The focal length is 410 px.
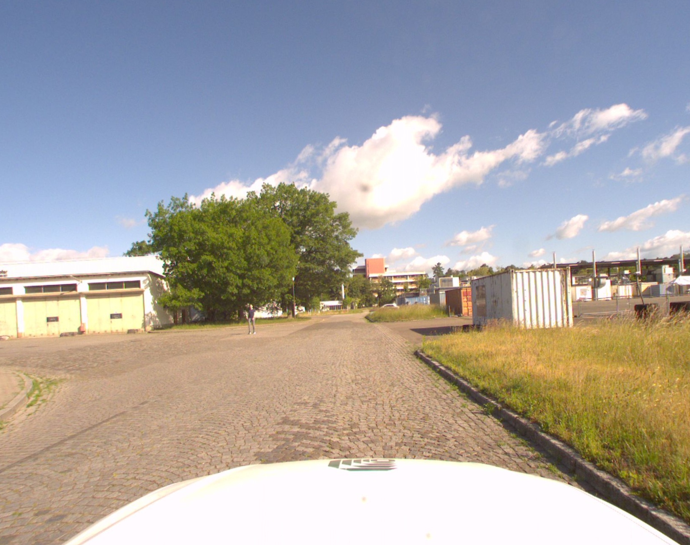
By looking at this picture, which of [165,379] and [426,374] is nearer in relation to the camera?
[426,374]

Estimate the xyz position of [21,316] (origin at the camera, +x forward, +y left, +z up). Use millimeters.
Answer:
(39117, 30336, -4123)

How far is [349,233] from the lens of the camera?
53.6 m

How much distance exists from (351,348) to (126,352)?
1039cm

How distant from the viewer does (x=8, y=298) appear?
3890 centimetres

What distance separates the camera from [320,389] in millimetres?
7283

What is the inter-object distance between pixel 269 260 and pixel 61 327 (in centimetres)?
2054

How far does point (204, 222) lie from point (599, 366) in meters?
41.2

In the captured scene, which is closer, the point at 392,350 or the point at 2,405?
the point at 2,405

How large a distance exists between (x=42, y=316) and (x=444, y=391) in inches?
1734

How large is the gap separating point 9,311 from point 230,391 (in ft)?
141

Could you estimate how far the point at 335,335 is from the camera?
862 inches

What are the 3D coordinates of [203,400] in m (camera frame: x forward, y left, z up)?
(7.04, 2.44, -2.20)

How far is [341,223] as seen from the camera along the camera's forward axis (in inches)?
2098

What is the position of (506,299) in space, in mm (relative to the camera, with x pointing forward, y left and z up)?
(16976, -6774, -1120)

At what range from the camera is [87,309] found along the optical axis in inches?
1536

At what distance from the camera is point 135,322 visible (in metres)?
38.9

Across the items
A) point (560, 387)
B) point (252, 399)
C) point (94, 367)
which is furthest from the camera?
point (94, 367)

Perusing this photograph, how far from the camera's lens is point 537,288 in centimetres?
1631

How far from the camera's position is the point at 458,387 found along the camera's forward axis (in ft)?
24.1

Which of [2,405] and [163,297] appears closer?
[2,405]

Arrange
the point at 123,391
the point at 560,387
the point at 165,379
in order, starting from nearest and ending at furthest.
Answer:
the point at 560,387 < the point at 123,391 < the point at 165,379

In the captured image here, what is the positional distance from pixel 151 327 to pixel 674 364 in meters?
40.6
